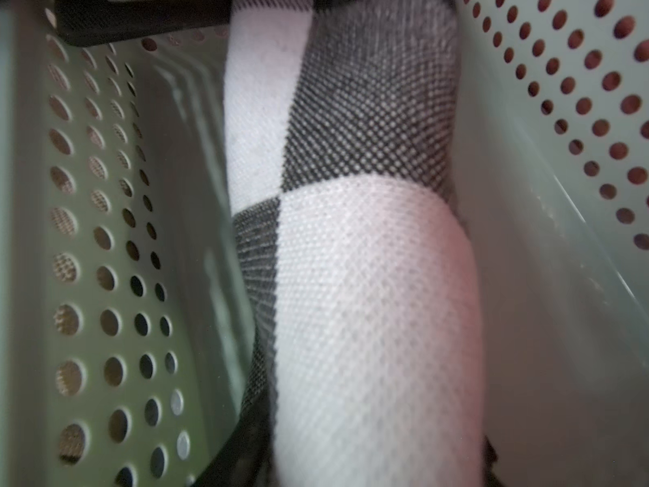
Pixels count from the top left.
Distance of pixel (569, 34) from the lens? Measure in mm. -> That's 132 millimetres.
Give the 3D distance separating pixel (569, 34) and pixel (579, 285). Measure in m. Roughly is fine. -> That's roughly 0.13 metres.
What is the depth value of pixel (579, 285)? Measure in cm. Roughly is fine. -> Estimated at 15 centimetres.
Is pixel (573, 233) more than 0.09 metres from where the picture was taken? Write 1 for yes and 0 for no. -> 1
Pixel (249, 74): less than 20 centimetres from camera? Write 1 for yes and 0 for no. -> 1
